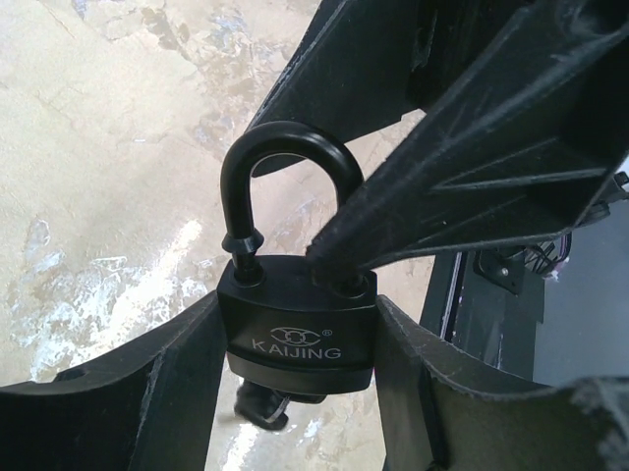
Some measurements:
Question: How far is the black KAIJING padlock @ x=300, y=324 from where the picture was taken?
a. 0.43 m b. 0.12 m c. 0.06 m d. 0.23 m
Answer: b

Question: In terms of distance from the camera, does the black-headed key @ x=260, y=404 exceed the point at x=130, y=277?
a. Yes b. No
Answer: b

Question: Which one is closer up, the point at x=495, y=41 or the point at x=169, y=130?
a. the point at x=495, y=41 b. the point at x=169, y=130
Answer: a

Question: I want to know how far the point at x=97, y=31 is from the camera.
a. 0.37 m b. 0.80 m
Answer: a

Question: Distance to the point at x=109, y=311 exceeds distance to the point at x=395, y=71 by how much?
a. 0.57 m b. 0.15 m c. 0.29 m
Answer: b

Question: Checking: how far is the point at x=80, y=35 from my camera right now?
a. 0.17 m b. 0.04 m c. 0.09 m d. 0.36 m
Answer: d

